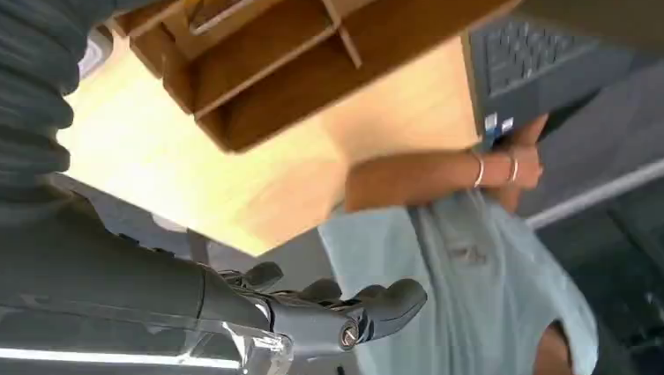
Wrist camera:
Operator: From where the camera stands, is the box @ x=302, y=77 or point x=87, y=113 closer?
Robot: The box @ x=302, y=77 is closest.
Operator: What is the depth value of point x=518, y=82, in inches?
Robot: That's 19.0 inches.
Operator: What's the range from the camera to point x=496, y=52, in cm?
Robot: Somewhere near 42.7 centimeters.
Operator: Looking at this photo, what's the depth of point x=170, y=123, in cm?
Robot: Looks like 36.7 centimeters.
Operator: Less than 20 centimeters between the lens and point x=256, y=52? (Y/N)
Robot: N
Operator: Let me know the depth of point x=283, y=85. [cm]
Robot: Roughly 25.6 centimeters from the viewpoint.
